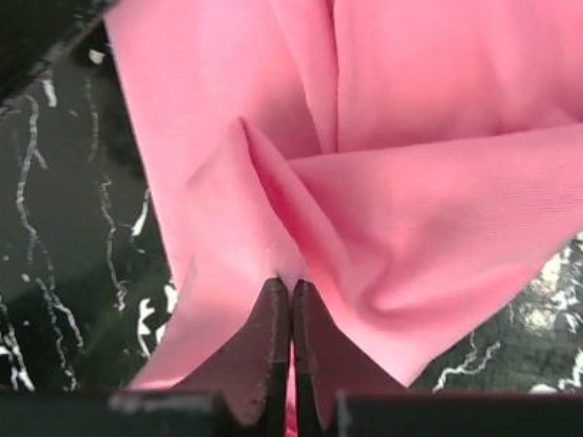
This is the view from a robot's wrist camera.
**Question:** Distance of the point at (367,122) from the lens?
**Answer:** ~18.4 centimetres

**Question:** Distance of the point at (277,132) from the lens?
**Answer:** ~20.2 centimetres

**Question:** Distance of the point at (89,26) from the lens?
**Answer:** ~16.9 centimetres

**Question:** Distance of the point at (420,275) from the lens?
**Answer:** ~17.4 centimetres

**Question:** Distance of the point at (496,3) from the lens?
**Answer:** ~16.1 centimetres

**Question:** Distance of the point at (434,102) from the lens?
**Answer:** ~17.7 centimetres

